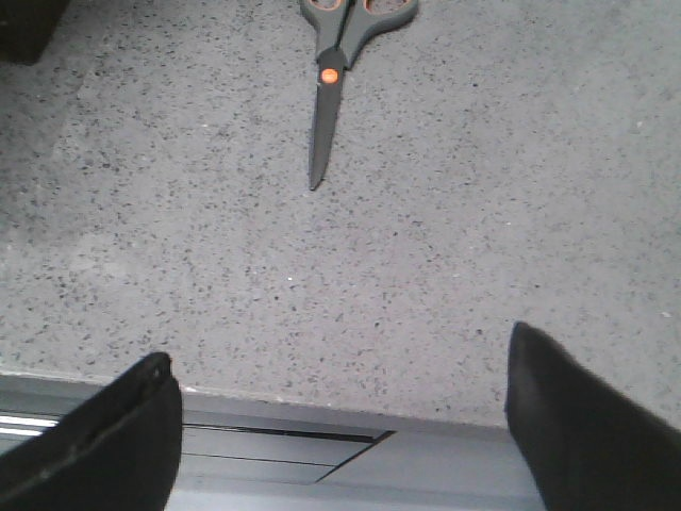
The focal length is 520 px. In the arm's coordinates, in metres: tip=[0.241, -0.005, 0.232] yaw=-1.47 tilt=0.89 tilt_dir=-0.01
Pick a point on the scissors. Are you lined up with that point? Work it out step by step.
Scissors: at (346, 26)
Going straight down, the gripper lands at: (311, 466)
Offset right in the image ≈ 0.019 m
Offset up in the image ≈ 0.269 m
Image right, in the arm's axes = (cos(yaw), sin(yaw)) = (cos(-1.47), sin(-1.47)) = (0.101, -0.995)
Image up, in the arm's axes = (-sin(yaw), cos(yaw)) = (0.995, 0.101)
Move = offset right × image right + offset up × image up = 0.019 × (0.101, -0.995) + 0.269 × (0.995, 0.101) = (0.270, 0.008) m
New position = tip + move = (0.241, -0.005) + (0.270, 0.008) = (0.511, 0.003) m
Distance to move = √(0.270² + 0.008²) = 0.270 m
Lined up (within 0.02 m)? 0.270 ≥ 0.02, so no
